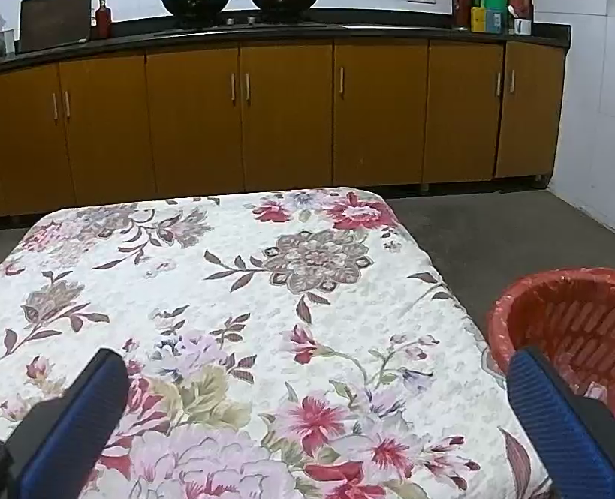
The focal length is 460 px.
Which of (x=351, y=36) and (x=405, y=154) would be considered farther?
(x=405, y=154)

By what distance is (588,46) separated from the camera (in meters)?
1.682

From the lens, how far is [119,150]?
177.5 centimetres

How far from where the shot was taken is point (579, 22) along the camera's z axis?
5.583 feet

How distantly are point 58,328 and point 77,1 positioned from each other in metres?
2.184

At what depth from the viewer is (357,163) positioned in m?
1.966

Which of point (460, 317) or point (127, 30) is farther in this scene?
point (127, 30)

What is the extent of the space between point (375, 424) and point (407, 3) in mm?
2406

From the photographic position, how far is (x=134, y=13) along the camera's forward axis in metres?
1.995

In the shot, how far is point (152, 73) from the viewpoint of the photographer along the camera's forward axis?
65.49 inches

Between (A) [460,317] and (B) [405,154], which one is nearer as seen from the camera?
(A) [460,317]

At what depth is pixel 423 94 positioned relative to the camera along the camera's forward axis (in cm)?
186.3

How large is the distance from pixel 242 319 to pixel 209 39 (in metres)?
1.530

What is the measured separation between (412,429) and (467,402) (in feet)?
0.167

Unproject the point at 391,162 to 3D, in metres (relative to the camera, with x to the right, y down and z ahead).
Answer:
(0.370, -0.383, 1.986)

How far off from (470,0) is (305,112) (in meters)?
1.177

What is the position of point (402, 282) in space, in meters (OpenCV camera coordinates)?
(0.101, 0.036, 0.487)

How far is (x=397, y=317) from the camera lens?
43.2 centimetres

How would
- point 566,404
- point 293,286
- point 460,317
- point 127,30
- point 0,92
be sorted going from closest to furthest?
point 566,404
point 460,317
point 293,286
point 0,92
point 127,30

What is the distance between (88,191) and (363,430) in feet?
6.058

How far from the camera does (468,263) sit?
153.7 cm

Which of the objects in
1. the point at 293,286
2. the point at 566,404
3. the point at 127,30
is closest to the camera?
the point at 566,404

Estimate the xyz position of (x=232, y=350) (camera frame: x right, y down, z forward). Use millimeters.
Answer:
(-66, 89, 395)
